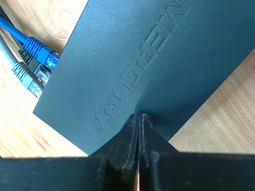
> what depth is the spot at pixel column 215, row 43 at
~0.120 meters
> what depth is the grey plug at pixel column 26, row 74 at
~0.183 meters
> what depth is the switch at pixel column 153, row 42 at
~0.129 meters
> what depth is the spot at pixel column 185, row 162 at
~0.033 meters
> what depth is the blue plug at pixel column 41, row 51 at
~0.168 meters
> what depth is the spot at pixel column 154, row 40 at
~0.129 meters
